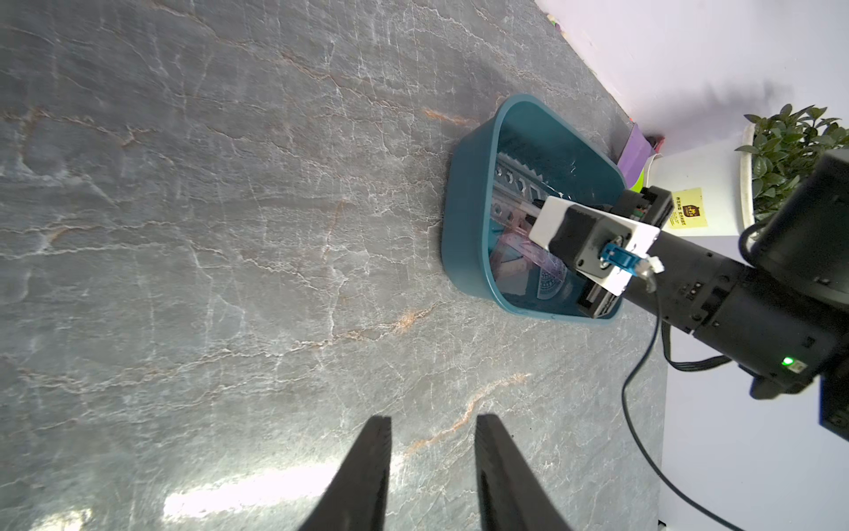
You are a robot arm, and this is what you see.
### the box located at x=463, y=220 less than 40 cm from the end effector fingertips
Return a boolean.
true

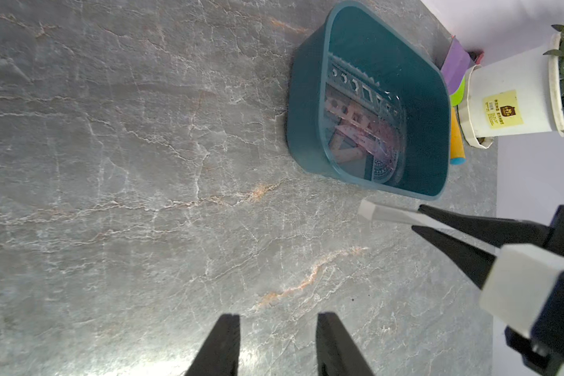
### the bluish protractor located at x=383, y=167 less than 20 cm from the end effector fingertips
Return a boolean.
false

